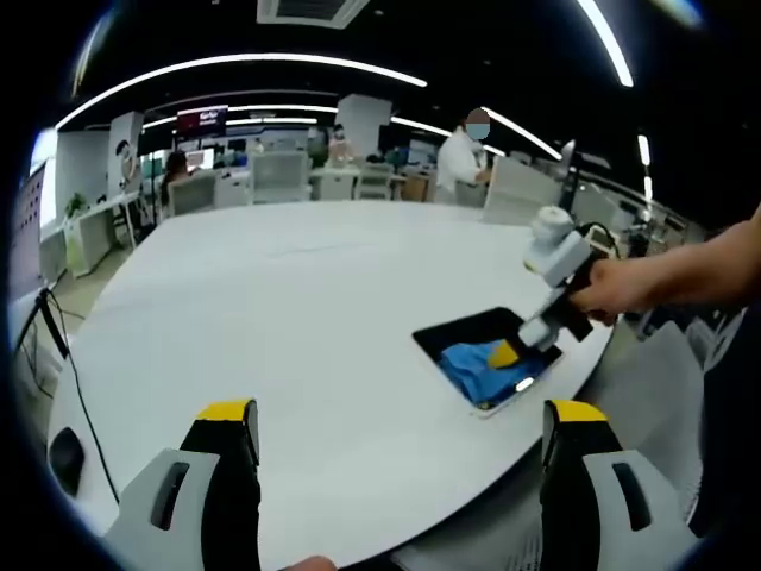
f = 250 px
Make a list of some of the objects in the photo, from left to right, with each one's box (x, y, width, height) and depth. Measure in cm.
1. white desk: [50, 201, 560, 369], 39.0 cm
2. computer monitor: [185, 148, 29, 23], 193.0 cm
3. computer monitor: [227, 139, 19, 13], 398.9 cm
4. white office chair: [250, 151, 62, 52], 163.1 cm
5. white desk: [309, 165, 98, 17], 305.5 cm
6. white office chair: [354, 163, 40, 37], 315.0 cm
7. blue cloth: [439, 340, 106, 66], 30.0 cm
8. white office chair: [482, 157, 78, 68], 121.4 cm

